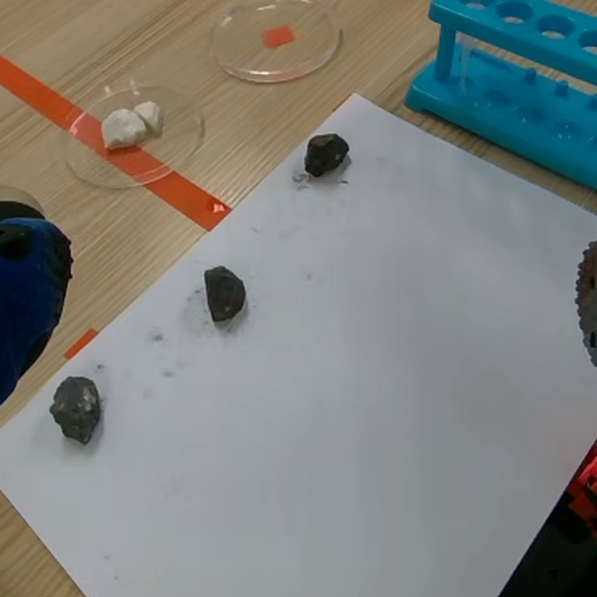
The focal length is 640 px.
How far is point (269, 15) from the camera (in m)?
0.465
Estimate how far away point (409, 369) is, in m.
0.295
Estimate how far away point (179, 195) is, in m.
0.375
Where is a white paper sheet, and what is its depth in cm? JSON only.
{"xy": [359, 452], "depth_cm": 27.5}
